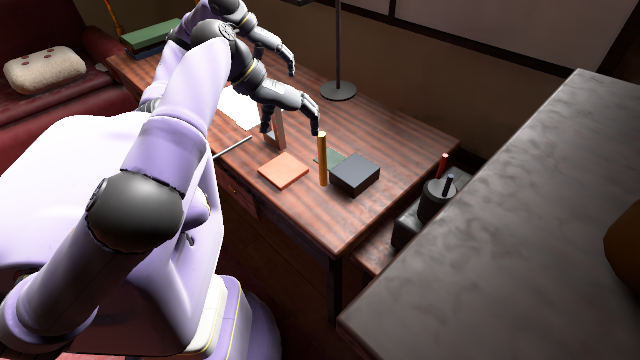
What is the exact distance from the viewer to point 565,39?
4.738ft

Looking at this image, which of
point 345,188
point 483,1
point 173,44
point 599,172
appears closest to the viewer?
point 599,172

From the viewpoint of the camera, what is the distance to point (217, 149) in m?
1.334

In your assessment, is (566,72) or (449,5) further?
(449,5)

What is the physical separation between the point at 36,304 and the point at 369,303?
0.403 meters

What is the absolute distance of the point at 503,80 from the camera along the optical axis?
183.5 centimetres

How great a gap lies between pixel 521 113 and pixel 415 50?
0.757m

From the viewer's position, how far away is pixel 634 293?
28.4 cm

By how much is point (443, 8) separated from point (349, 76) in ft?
3.439

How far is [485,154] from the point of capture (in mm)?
2171

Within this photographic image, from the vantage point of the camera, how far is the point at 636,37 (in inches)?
50.12

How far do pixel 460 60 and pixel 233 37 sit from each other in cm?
182.2

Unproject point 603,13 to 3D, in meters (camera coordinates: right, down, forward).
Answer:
(1.141, -0.670, 1.310)

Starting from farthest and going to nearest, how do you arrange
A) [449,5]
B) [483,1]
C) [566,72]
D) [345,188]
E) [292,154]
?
[449,5]
[483,1]
[566,72]
[292,154]
[345,188]

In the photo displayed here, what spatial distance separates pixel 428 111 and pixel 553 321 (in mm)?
2215

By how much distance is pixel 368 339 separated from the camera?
0.879 feet

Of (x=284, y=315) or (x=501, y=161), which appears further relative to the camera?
(x=284, y=315)

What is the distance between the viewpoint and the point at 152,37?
190.6cm

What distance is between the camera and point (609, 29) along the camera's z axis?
1.323 metres

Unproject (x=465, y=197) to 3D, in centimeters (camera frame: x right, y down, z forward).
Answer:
(16.4, 2.0, 36.8)

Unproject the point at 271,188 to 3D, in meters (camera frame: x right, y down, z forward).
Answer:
(-0.174, 0.031, 1.170)

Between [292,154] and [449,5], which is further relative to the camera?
[449,5]

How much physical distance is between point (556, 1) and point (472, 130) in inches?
34.18
